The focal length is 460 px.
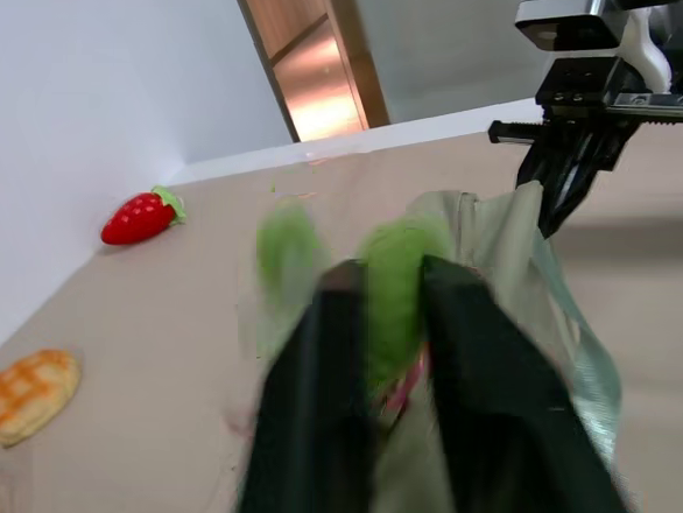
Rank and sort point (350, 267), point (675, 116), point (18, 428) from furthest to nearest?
point (18, 428) > point (675, 116) > point (350, 267)

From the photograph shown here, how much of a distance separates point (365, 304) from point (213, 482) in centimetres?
28.5

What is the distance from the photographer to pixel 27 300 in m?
0.597

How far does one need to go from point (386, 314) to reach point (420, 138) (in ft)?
1.992

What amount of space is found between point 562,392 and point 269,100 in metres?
1.244

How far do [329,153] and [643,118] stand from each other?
1.754 feet

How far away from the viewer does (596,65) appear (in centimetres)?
22.5

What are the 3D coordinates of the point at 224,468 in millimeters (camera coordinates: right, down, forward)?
(-79, 144, 315)

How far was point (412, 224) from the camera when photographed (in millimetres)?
98

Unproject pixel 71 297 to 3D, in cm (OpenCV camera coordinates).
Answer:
(-34.0, 5.2, 58.3)

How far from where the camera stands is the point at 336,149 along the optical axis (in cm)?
71.8

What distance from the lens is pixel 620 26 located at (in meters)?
0.208

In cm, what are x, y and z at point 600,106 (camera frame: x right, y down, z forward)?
(12.8, -7.4, 22.2)

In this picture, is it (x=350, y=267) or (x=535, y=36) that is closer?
(x=350, y=267)

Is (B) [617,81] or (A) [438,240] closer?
(A) [438,240]

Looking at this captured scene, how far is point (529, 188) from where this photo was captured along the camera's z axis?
0.200 metres

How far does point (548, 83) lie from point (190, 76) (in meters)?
0.824

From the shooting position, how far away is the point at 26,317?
0.591 m

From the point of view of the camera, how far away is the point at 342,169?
650 millimetres

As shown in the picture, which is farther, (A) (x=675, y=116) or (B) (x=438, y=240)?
(A) (x=675, y=116)

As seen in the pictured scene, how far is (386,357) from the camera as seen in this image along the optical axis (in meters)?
0.089

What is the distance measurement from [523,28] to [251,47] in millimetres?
1044

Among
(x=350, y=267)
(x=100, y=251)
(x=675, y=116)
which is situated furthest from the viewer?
(x=100, y=251)
